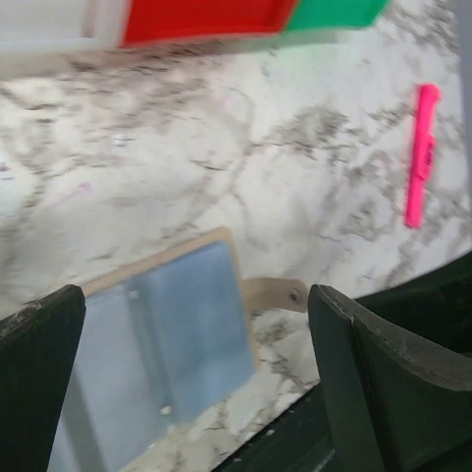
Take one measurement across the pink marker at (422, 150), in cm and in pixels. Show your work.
True size ~ 16.4 cm
Edge pixels: (415, 228), (429, 83)
Size in pixels = sqrt((429 - 415)**2 + (228 - 83)**2) = 146 px
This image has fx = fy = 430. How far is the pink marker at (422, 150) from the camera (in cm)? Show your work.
Distance from the camera = focal length * true size / size in pixels = 430 * 16.4 / 146 = 48.3 cm
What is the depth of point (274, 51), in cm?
31.0
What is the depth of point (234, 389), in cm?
28.8
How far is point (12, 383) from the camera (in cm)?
9.5
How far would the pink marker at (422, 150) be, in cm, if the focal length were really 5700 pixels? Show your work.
Distance from the camera = focal length * true size / size in pixels = 5700 * 16.4 / 146 = 640.3 cm
